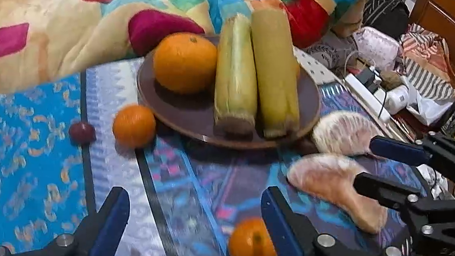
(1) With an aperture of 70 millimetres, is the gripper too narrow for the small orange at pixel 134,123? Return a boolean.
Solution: false
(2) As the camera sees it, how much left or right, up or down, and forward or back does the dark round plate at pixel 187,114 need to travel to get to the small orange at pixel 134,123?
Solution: 41 millimetres left, 9 millimetres down and 37 millimetres back
